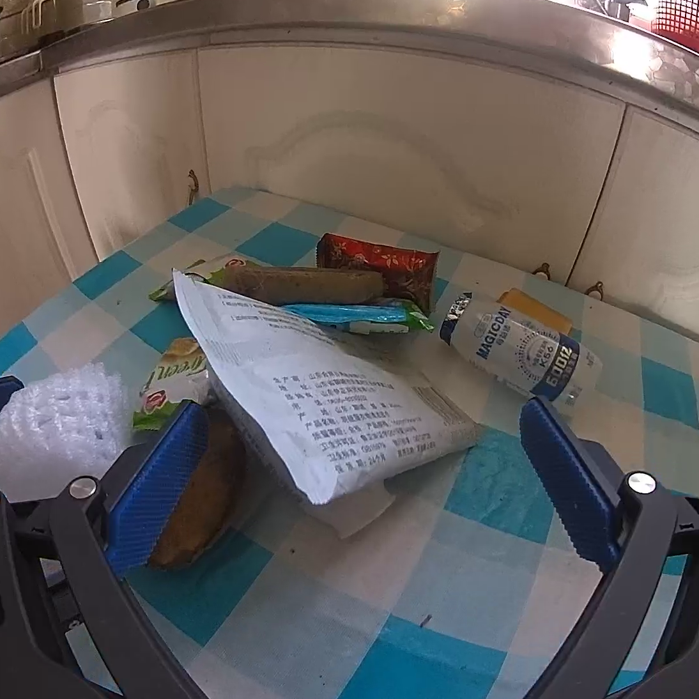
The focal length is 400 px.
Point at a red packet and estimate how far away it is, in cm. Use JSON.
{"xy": [409, 272], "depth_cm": 23.6}
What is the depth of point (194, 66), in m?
0.34
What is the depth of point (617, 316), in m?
0.28
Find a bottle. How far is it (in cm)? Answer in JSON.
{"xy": [530, 356], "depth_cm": 19.6}
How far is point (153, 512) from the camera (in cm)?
7.2
